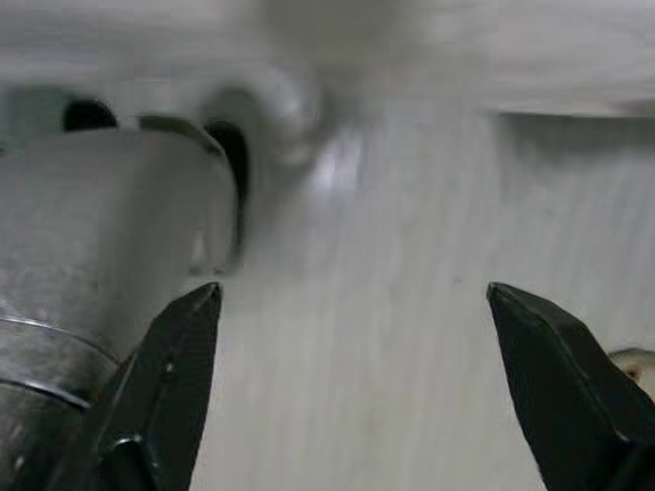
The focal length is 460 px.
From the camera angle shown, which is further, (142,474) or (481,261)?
(481,261)

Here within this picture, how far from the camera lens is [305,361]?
2.274ft

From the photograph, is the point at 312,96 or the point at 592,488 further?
the point at 312,96

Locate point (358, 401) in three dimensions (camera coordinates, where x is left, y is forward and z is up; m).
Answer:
(-0.047, 0.724, -0.242)

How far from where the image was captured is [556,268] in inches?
26.21

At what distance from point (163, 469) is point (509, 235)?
2.102 feet

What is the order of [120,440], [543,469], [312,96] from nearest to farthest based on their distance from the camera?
[120,440] → [543,469] → [312,96]

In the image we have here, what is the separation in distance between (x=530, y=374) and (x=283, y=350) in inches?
24.14

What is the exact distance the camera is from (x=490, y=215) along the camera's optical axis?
63.7 centimetres

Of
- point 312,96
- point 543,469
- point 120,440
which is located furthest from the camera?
point 312,96

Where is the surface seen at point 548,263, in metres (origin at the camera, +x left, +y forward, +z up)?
(-0.313, 0.664, -0.026)

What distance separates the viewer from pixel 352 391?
716 mm

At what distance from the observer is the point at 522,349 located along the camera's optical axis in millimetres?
96

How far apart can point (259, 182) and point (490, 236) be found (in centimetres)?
32.5

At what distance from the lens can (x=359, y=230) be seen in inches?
24.92

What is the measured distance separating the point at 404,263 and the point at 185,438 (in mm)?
586

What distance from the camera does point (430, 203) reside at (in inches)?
24.68

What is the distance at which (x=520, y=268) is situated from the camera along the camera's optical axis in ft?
2.18

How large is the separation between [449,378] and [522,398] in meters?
0.66

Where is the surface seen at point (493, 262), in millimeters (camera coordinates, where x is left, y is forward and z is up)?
(-234, 659, -24)

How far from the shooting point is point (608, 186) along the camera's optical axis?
2.073 ft

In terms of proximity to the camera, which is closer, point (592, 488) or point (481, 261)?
point (592, 488)

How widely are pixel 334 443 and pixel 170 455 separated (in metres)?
0.73
